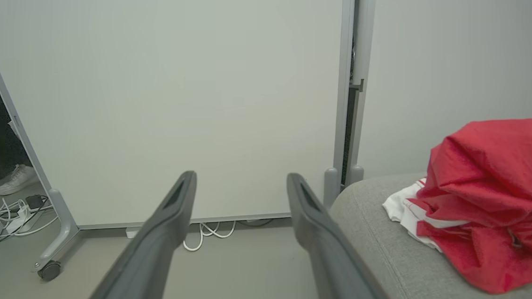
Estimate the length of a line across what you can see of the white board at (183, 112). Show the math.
True size ≈ 96.8 cm
Opposite edges: (17, 112), (335, 112)
Apparent size = 335 - 17 = 318 px
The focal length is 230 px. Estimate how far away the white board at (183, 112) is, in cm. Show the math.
Depth = focal length × true size / apparent size = 230 × 96.8 / 318 = 70.0 cm
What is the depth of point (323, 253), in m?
0.070
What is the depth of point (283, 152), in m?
0.718
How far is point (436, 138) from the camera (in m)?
0.678
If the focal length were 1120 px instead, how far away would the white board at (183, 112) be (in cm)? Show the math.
Depth = focal length × true size / apparent size = 1120 × 96.8 / 318 = 340.9 cm
